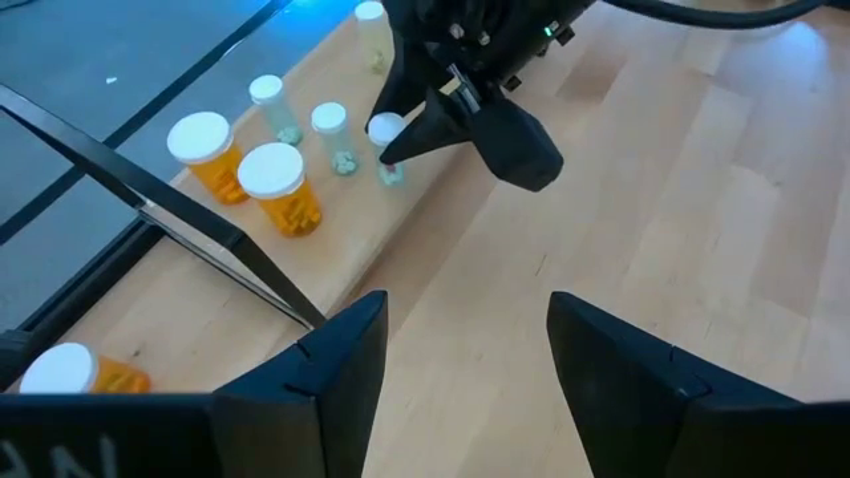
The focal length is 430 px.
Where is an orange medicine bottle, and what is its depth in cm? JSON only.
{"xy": [202, 146], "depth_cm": 31.1}
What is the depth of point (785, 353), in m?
0.335
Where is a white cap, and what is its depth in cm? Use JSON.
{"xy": [60, 372], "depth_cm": 28.0}
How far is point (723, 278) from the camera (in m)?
0.366
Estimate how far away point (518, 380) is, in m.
0.332
